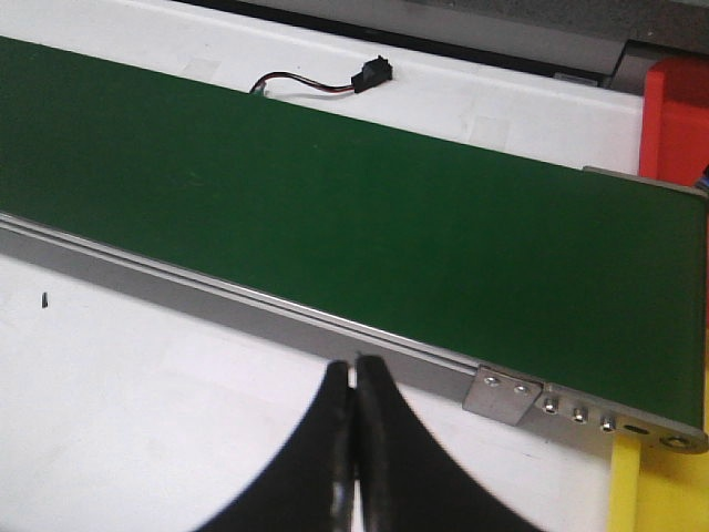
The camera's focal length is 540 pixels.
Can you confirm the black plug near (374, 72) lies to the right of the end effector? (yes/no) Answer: yes
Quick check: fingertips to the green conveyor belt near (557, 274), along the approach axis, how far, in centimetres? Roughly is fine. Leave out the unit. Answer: 19
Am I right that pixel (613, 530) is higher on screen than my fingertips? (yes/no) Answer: no
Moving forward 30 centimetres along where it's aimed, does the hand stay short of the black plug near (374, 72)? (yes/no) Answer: yes
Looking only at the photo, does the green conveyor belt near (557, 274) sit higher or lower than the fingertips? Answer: higher
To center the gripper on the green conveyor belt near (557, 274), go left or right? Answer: right
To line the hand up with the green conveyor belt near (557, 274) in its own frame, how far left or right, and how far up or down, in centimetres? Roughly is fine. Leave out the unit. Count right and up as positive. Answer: 11, -5
